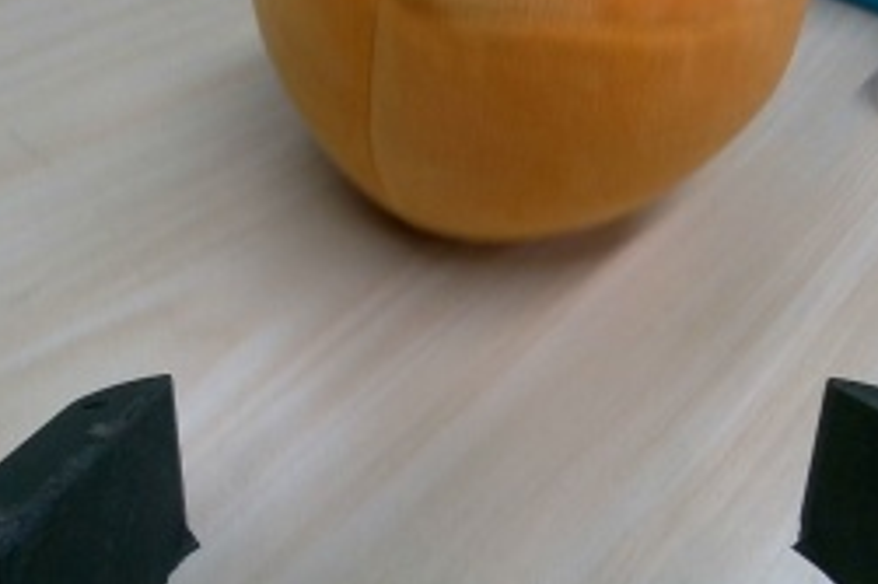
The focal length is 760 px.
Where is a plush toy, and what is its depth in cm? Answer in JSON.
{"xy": [522, 78], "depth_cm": 13.6}
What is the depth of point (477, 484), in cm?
15.5
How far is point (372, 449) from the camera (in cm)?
15.8
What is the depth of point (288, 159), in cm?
21.4
